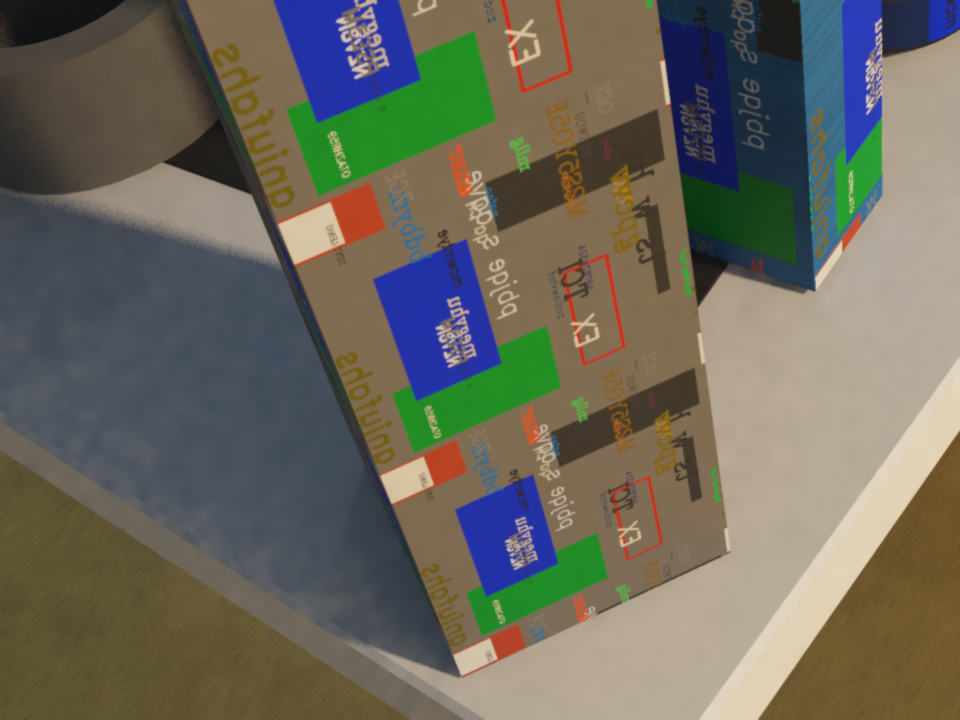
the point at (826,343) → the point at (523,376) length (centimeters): 13.3
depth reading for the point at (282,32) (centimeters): 23.1
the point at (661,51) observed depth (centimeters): 26.1
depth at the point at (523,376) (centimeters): 30.2
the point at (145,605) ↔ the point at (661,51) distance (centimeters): 113.3
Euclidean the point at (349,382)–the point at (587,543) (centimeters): 8.6
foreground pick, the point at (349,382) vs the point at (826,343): point at (349,382)
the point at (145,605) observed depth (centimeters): 132.2
